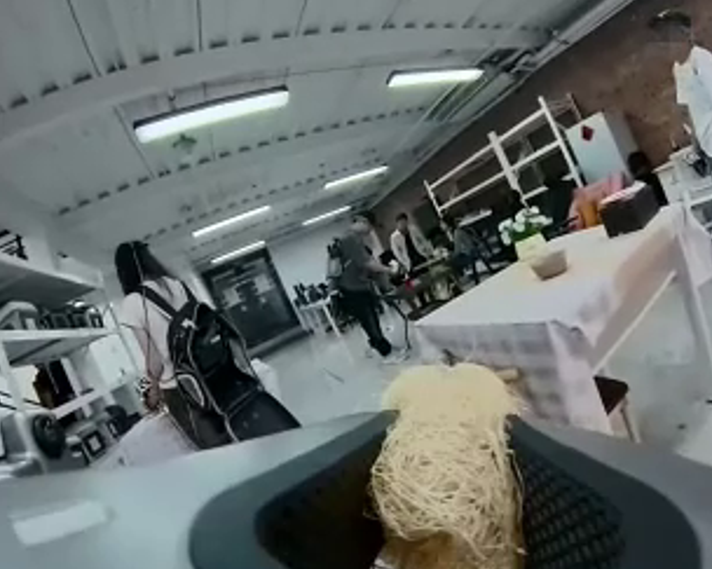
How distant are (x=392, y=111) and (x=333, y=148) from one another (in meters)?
0.961

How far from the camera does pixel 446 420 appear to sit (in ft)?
0.320

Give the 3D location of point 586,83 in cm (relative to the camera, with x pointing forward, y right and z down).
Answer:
(310.7, 255.8, -234.9)

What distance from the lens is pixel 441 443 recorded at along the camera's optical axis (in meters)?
0.094

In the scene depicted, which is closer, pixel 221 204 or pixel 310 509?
pixel 310 509

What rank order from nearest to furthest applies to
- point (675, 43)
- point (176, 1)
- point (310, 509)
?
point (310, 509), point (176, 1), point (675, 43)

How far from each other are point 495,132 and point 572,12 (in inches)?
75.91

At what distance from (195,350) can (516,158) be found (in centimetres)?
436.9

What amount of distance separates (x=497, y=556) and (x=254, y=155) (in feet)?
15.445

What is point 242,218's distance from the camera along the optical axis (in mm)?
5393

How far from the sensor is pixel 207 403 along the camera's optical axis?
1237mm

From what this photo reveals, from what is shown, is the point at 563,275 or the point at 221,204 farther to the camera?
the point at 221,204

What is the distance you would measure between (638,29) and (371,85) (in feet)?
9.755

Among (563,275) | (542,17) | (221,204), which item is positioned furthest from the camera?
(221,204)

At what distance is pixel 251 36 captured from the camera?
230.9 cm

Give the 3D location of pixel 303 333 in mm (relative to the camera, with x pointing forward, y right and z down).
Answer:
(5311, -774, 714)

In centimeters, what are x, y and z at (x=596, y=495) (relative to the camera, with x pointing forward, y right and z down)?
(5.6, 4.6, 4.5)

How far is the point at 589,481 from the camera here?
59mm

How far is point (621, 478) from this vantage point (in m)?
0.056

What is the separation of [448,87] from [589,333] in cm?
450.3

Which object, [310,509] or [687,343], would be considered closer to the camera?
[310,509]

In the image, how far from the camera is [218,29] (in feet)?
6.976

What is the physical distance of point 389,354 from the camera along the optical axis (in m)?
3.837
